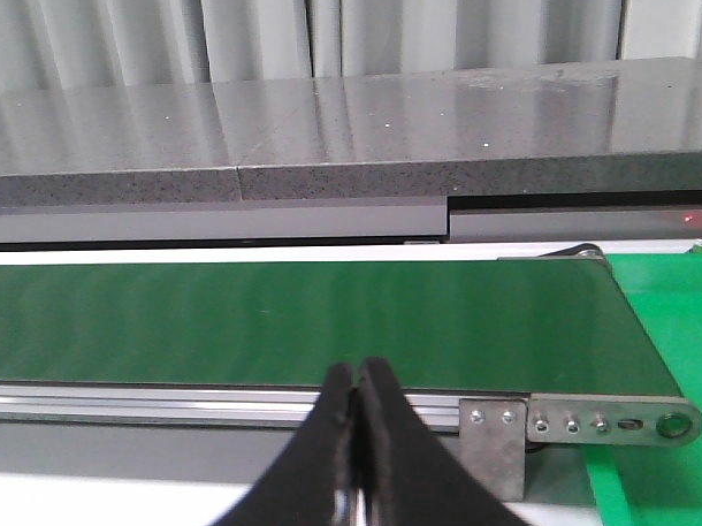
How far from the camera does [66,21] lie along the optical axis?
1189 millimetres

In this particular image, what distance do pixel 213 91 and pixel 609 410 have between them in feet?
3.149

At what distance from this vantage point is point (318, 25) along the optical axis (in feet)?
3.684

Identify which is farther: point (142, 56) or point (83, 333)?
point (142, 56)

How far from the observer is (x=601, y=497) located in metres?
0.280

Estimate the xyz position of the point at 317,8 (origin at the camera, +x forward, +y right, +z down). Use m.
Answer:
(1.108, -0.067, -0.499)

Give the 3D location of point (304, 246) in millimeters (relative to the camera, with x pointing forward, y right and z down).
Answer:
(641, -53, -18)

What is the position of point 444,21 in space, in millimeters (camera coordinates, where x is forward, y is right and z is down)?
(1091, 181, -467)

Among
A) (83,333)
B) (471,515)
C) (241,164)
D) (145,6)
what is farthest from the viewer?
(145,6)

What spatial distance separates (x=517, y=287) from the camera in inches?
15.17

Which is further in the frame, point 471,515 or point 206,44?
point 206,44

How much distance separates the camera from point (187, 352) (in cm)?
34.6

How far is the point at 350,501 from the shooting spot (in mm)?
72

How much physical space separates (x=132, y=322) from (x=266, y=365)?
0.113 metres

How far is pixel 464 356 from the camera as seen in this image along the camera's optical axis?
0.322m

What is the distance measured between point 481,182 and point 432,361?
0.298m

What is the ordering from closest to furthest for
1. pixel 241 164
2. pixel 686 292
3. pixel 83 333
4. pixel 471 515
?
pixel 471 515 < pixel 83 333 < pixel 686 292 < pixel 241 164

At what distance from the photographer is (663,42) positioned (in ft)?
3.493

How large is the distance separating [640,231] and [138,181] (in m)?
0.535

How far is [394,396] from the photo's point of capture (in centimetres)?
9.6

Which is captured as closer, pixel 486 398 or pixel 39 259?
pixel 486 398

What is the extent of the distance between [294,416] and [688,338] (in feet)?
1.017

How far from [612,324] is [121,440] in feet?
1.058
